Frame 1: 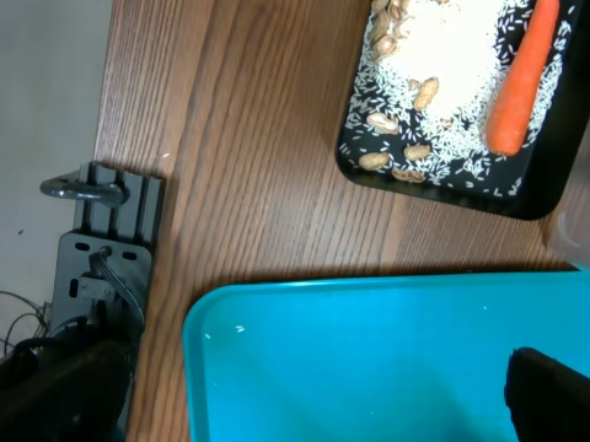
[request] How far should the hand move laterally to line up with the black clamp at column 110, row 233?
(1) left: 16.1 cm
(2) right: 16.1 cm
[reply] 1
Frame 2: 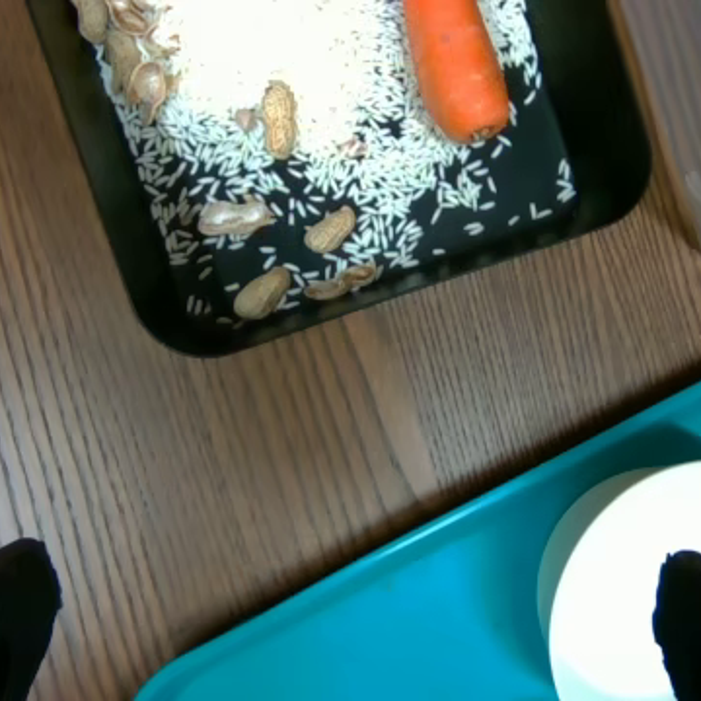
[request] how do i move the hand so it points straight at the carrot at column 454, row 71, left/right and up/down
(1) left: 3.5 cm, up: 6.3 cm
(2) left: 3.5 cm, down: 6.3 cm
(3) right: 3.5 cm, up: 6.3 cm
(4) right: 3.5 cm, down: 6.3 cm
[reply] 3
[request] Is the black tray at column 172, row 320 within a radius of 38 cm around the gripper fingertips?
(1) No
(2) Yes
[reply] 2
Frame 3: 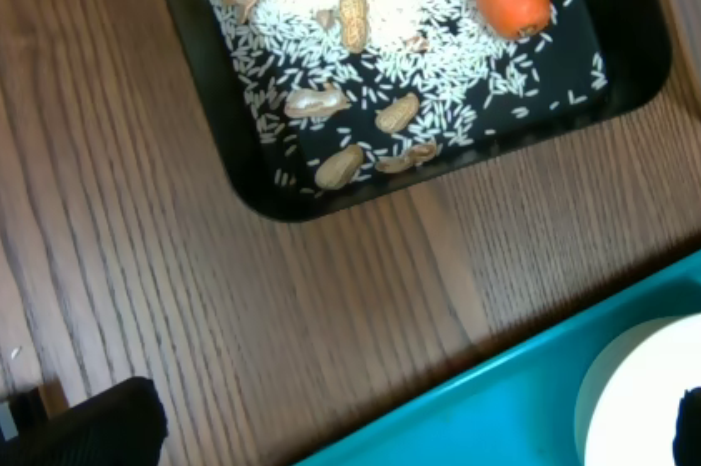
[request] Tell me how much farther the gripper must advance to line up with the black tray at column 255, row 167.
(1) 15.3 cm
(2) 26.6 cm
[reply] 1
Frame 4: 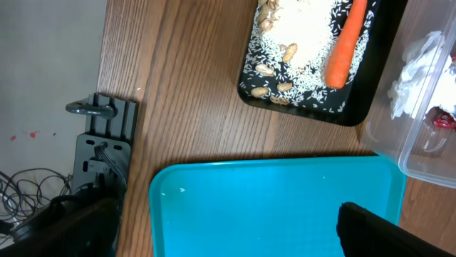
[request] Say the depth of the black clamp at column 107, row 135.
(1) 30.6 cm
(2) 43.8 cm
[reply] 1
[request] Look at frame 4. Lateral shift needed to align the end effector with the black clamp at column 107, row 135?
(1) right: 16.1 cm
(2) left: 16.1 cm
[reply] 2
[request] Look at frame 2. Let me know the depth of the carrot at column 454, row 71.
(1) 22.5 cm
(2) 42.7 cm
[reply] 1
